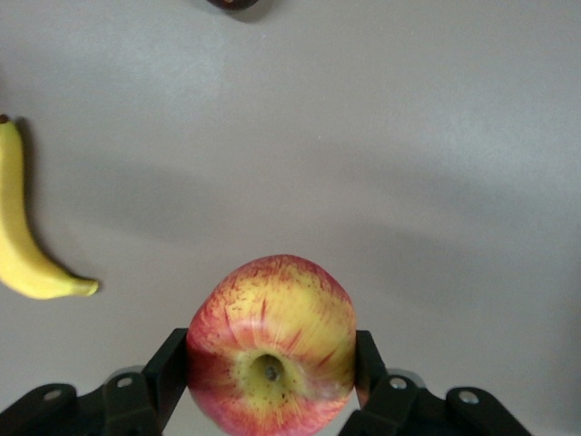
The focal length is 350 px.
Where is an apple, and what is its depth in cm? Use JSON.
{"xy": [270, 336], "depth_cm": 12.4}
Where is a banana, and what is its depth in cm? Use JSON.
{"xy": [29, 272], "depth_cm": 35.2}
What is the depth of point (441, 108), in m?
0.323
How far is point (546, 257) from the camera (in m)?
0.360
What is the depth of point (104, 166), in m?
0.349
